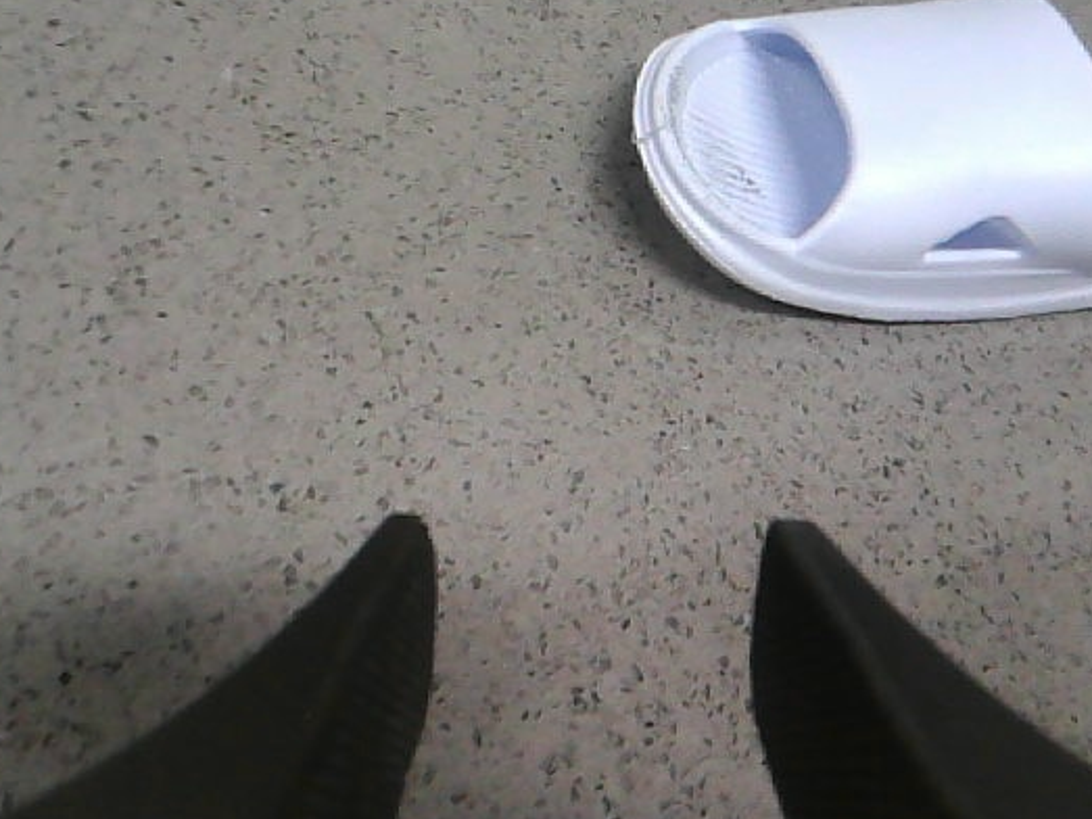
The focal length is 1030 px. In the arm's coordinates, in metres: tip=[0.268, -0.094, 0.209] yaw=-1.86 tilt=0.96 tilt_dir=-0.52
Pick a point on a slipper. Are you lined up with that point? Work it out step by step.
Slipper: pixel (934, 159)
Where the gripper would land, going straight down: (425, 735)
Offset right in the picture: about 0.103 m
Offset up in the picture: about 0.132 m
Picture right, in the arm's axes = (cos(yaw), sin(yaw)) = (cos(-1.86), sin(-1.86)) = (-0.285, -0.958)
Picture up, in the arm's axes = (-sin(yaw), cos(yaw)) = (0.958, -0.285)
Move = offset right * picture right + offset up * picture up = 0.103 * (-0.285, -0.958) + 0.132 * (0.958, -0.285) = (0.097, -0.136) m
Target = tip + move = (0.268, -0.094) + (0.097, -0.136) = (0.365, -0.230) m
Distance to move = sqrt(0.097^2 + (-0.136)^2) = 0.167 m
Lined up (within 0.02 m)? 0.167 >= 0.02, so no
